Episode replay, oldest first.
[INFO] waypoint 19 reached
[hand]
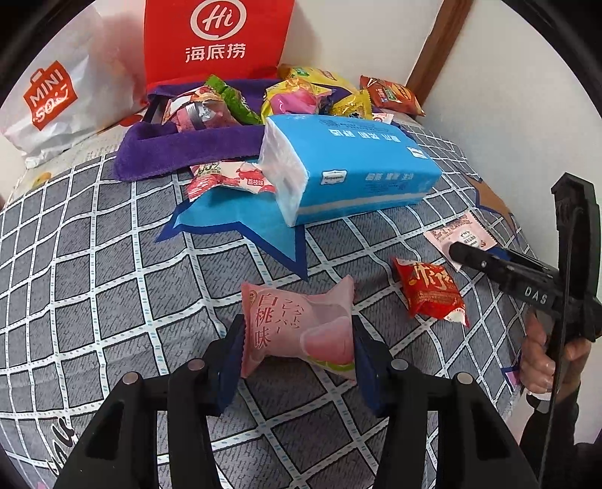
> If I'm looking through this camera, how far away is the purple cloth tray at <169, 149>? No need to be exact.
160 millimeters
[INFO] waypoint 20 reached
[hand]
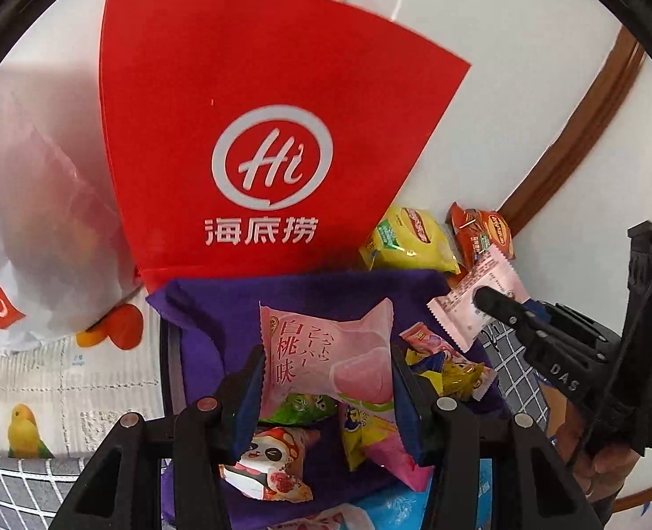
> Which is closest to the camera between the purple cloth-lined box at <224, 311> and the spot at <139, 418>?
the spot at <139, 418>
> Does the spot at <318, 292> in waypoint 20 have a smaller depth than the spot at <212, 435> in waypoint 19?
no
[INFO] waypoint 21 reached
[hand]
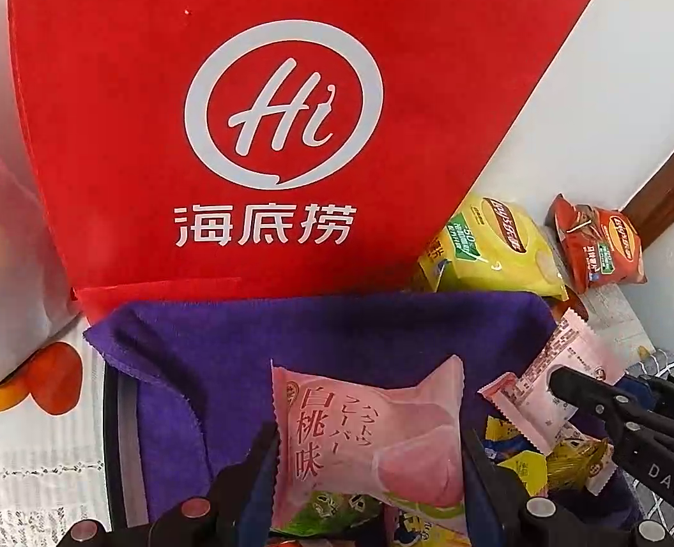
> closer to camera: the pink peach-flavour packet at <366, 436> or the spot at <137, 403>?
the pink peach-flavour packet at <366, 436>
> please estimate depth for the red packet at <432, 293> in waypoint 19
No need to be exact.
134 millimeters
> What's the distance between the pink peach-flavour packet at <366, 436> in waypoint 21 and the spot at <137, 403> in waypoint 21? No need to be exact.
155 millimeters
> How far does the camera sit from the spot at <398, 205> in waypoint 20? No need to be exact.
424 millimeters
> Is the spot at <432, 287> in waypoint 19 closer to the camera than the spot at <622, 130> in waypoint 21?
yes
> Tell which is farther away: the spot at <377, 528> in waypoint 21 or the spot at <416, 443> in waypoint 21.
the spot at <377, 528> in waypoint 21
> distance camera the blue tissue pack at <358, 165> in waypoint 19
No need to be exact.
145 millimeters
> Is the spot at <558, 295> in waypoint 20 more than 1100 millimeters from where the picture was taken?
no
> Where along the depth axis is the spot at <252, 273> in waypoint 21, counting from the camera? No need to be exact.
224 millimeters
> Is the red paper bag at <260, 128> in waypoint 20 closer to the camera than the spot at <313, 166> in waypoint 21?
yes
